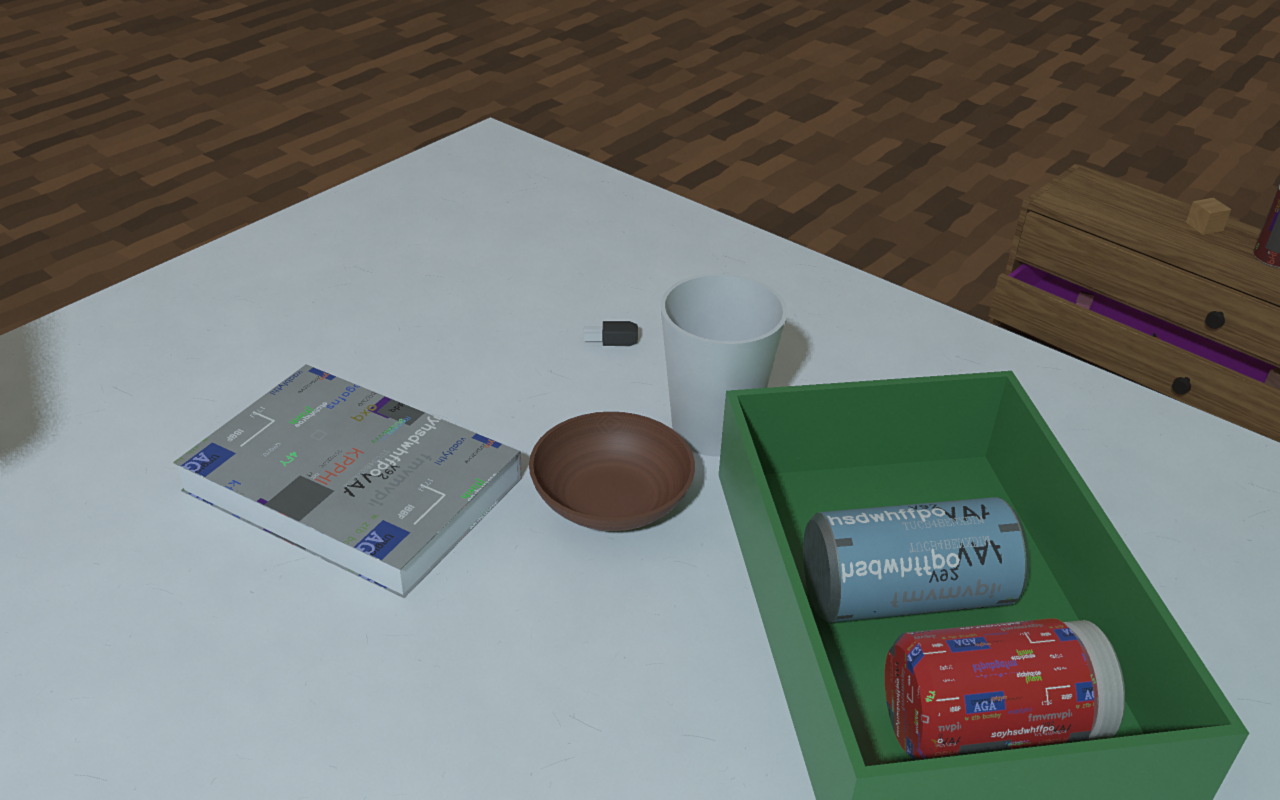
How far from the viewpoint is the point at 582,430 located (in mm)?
841

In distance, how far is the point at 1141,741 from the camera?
584 millimetres

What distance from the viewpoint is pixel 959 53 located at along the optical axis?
12.438 ft

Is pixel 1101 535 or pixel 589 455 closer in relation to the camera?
pixel 1101 535

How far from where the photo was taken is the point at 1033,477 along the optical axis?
78.9cm

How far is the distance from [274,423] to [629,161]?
7.907 feet

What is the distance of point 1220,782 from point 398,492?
0.502 m

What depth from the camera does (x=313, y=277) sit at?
1029mm

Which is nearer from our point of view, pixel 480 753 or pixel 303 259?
pixel 480 753

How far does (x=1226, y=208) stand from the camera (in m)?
1.908

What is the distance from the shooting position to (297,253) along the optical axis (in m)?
1.059

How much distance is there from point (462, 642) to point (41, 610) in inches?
10.13

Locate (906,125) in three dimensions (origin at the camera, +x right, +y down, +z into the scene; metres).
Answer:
(0.746, -0.768, 3.364)

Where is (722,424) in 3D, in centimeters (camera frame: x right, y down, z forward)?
(5.7, 1.7, 83.5)

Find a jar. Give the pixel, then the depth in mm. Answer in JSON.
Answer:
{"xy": [1002, 687], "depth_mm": 619}

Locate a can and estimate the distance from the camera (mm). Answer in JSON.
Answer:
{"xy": [915, 559], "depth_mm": 698}

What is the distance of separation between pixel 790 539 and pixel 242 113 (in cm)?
292.2

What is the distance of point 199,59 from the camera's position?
3590 millimetres

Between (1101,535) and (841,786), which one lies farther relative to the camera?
(1101,535)
